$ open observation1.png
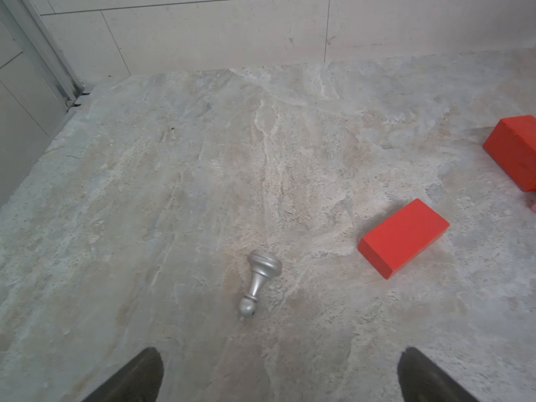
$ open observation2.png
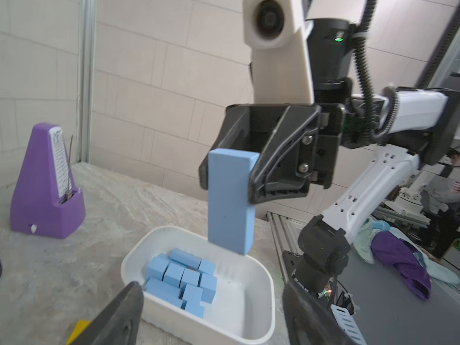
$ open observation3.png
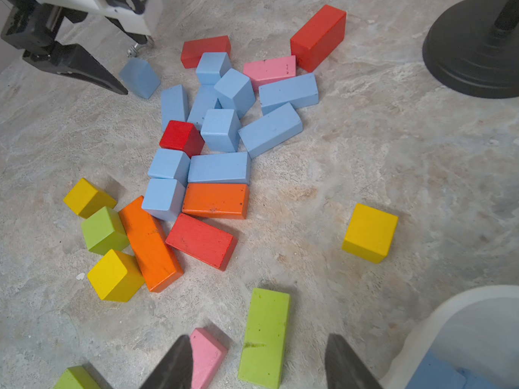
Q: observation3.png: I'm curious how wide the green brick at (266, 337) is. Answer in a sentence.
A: Side to side, the width of the green brick at (266, 337) is about 3.0 centimetres.
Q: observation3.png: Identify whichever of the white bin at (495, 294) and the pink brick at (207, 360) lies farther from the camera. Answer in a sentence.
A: Out of the white bin at (495, 294) and the pink brick at (207, 360), the one further from the camera is the pink brick.
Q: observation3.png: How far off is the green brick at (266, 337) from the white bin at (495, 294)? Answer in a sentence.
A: The 3D distance between the white bin at (495, 294) and the green brick at (266, 337) comes to 13.9 centimetres.
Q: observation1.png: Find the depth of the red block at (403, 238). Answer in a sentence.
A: From where the picture was taken, the red block at (403, 238) is about 17.0 centimetres away.
